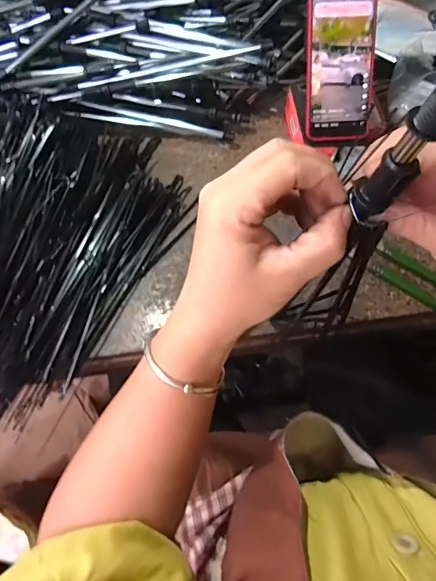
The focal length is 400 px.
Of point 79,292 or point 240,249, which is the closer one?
point 240,249

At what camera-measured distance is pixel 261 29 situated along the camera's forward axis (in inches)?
21.81

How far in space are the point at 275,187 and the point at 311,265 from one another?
4.2 centimetres

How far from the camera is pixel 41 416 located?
0.419 meters

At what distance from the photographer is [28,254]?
1.423 ft

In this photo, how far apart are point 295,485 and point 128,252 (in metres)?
0.321

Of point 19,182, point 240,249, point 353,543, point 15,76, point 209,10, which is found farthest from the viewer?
point 209,10

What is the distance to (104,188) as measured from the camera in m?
0.482

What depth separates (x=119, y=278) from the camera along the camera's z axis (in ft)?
1.556

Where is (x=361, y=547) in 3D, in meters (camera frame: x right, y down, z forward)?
(0.074, 0.129, 0.230)

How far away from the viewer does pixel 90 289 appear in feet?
1.486

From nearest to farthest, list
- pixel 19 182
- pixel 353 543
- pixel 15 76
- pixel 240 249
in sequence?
pixel 240 249
pixel 353 543
pixel 19 182
pixel 15 76

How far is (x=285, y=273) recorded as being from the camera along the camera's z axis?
196 mm

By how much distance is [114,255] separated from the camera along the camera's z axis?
465mm

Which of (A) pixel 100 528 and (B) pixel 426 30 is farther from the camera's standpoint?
(B) pixel 426 30

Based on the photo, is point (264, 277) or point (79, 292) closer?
point (264, 277)

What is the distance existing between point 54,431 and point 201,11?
592 mm

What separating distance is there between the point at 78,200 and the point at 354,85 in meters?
0.357

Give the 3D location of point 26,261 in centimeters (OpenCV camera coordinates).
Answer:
(-20.6, -3.5, 43.2)

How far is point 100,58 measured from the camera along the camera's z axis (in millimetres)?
498

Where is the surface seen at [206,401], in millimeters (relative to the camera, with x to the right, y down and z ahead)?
(-8, 72, 286)

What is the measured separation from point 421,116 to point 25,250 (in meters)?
0.409

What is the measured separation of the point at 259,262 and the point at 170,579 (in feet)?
0.600
